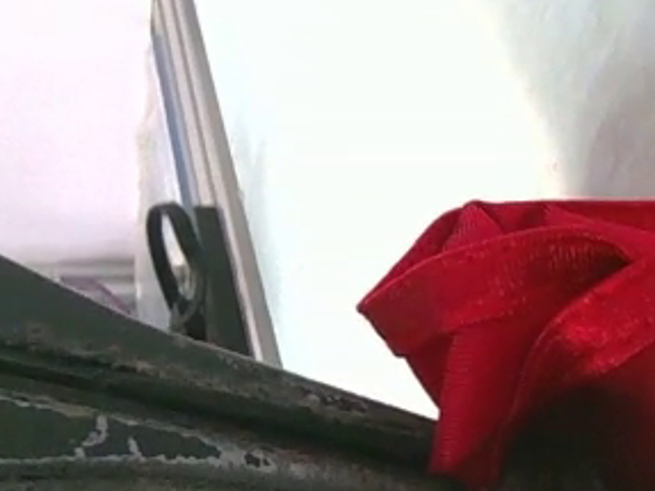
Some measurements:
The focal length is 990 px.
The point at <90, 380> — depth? Close to 0.104 m.
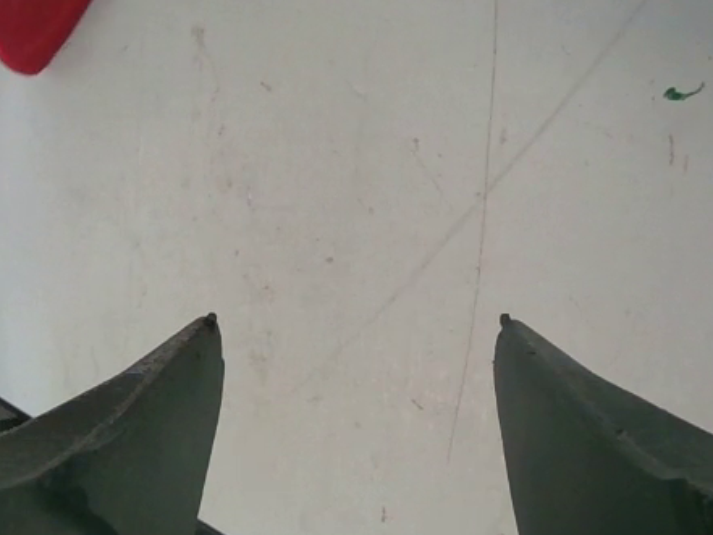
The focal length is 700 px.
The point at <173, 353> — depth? Close to 0.118 m.
